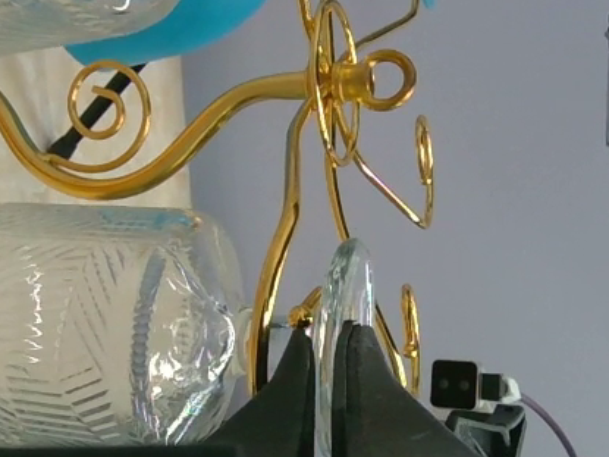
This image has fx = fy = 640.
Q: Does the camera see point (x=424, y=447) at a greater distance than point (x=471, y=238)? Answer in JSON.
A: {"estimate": false}
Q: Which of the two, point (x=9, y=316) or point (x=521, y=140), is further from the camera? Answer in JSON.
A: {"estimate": "point (x=521, y=140)"}
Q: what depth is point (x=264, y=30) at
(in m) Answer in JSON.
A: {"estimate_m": 0.868}
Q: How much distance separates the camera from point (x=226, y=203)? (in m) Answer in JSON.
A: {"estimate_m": 0.899}
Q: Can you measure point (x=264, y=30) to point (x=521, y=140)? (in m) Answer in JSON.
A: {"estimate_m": 0.369}
